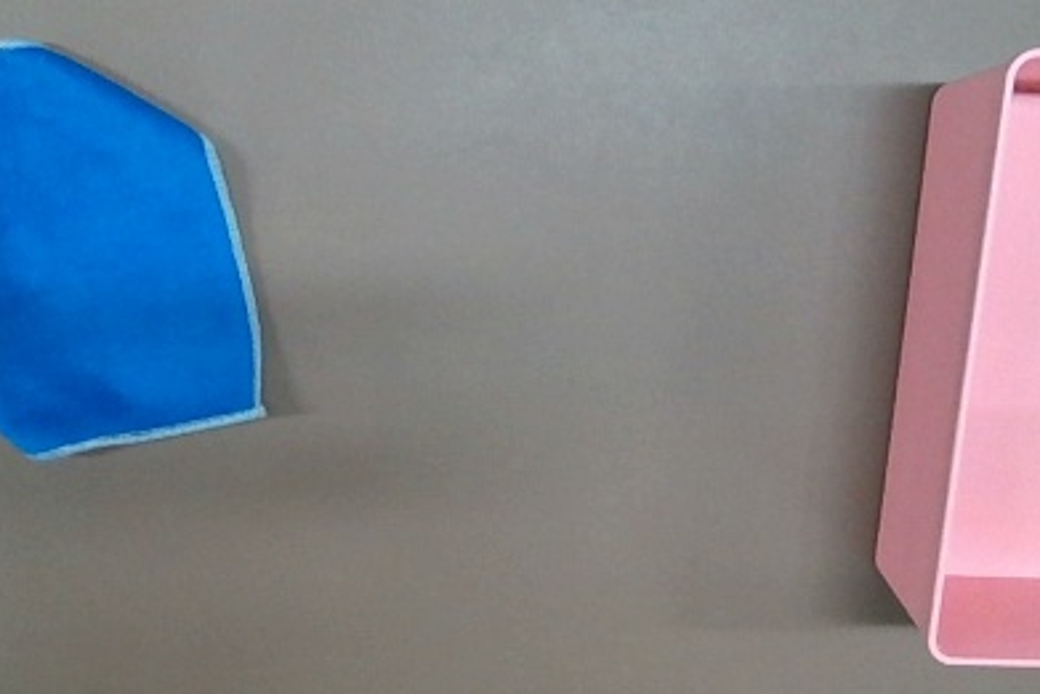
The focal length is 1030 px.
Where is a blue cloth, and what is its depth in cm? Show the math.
Location: (62, 222)
Edge pixels: (2, 44), (97, 448)
Apparent size = √((97 − 2)² + (448 − 44)²) = 415 px
Physical size ≈ 23.9 cm
Distance = focal length × physical size ÷ apparent size = 1030 × 23.9 ÷ 415 = 59.3 cm
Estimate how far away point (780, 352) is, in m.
0.623
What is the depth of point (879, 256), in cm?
61.1
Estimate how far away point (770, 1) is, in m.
0.581
